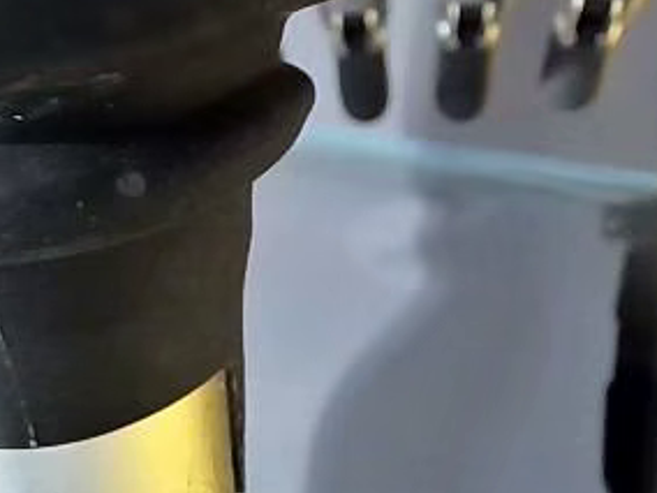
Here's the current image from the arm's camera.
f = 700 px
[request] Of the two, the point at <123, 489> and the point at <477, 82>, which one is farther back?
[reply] The point at <477, 82>.
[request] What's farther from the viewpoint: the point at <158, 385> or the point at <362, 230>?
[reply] The point at <362, 230>.
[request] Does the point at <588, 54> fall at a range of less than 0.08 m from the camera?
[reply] No.
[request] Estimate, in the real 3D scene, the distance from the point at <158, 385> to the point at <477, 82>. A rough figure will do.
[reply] Approx. 0.12 m.
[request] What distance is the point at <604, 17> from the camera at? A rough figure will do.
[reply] Approx. 0.14 m.
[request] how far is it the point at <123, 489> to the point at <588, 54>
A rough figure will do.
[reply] Approx. 0.13 m.
